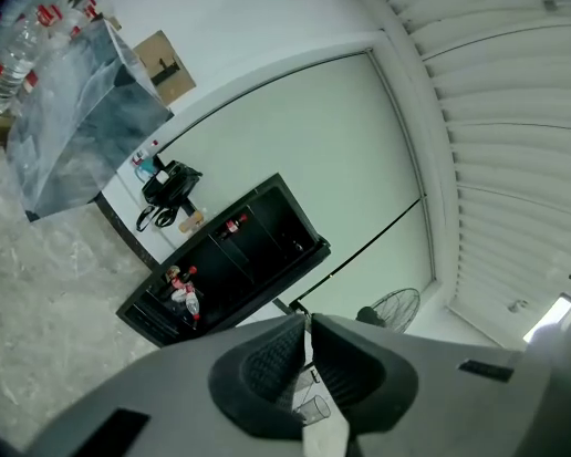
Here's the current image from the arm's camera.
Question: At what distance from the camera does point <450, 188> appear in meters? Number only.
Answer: 1.48

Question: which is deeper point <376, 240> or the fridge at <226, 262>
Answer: point <376, 240>

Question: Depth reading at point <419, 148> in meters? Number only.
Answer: 1.43

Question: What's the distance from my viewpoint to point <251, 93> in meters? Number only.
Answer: 1.09

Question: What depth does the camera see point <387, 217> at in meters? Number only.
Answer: 1.64

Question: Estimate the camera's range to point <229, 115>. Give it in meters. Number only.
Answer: 1.10

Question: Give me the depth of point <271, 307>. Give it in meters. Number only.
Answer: 1.59

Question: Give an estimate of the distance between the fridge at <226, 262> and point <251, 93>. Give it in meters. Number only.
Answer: 1.24

